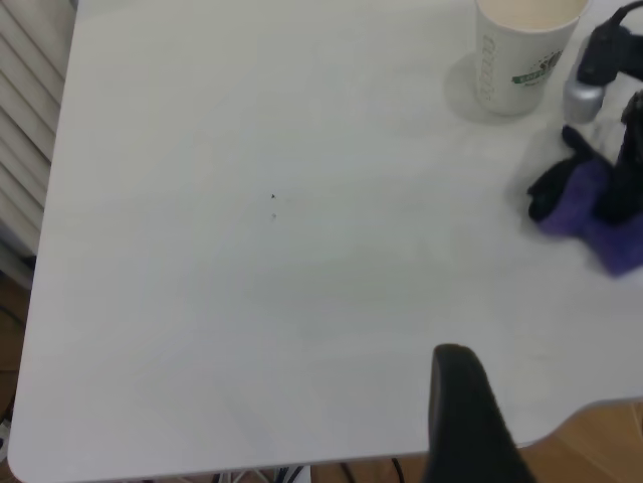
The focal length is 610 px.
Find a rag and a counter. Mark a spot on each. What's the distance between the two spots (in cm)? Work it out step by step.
Rag: pixel (592, 211), depth ≈ 47.5 cm
Counter: pixel (252, 302), depth ≈ 50.9 cm
Difference in the image plane ≈ 27.5 cm
Depth difference = 50.9 - 47.5 = 3.4 cm
Total distance = sqrt(difference in the image plane^2 + depth difference^2) = sqrt(27.5^2 + 3.4^2) = 27.7 cm
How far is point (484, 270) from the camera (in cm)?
50.4
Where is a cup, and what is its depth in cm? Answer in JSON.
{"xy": [522, 50], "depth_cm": 47.5}
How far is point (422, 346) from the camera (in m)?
0.48
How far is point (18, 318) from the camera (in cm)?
142.2
